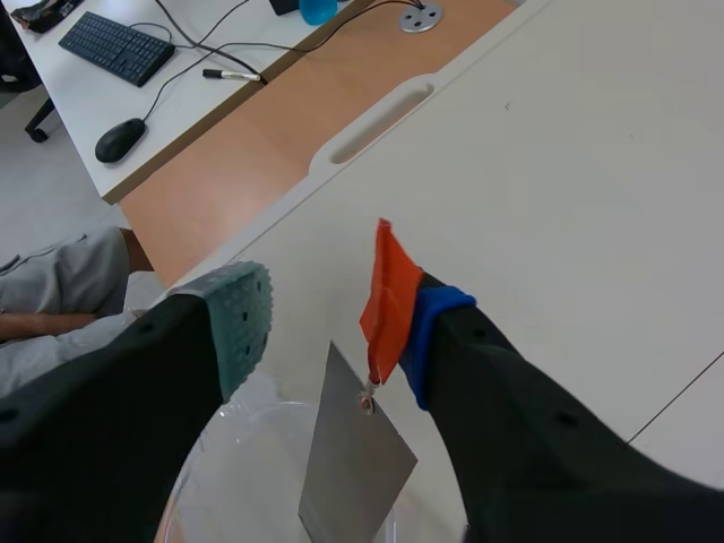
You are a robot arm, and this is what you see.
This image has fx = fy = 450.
To retreat from the mouse, should a gripper at the image's centre head left or right in the picture?
Answer: Right
Is the claim 'the mouse is not on the left side of the photo' correct?
Answer: No
